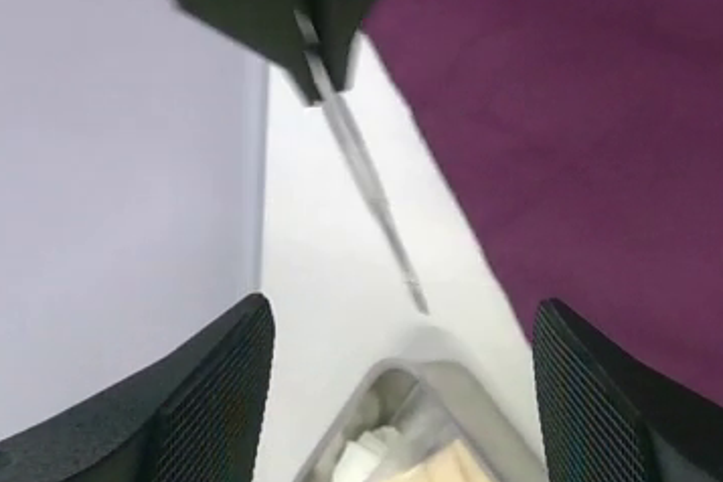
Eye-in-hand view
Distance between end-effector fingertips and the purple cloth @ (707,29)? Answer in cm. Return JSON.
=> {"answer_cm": 26.0}
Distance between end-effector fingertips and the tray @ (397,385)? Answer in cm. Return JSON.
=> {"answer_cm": 32.2}
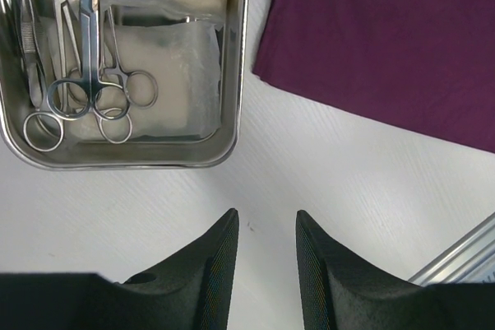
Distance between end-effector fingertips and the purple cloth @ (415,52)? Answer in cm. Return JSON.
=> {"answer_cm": 27.4}
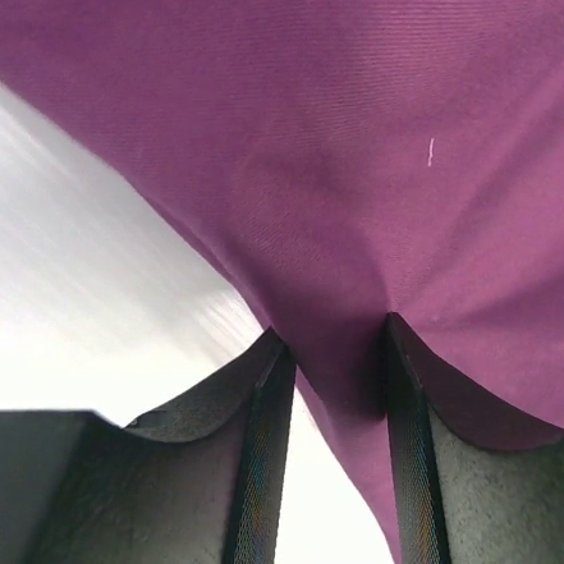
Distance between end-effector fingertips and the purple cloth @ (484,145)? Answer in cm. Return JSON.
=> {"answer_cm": 6.7}
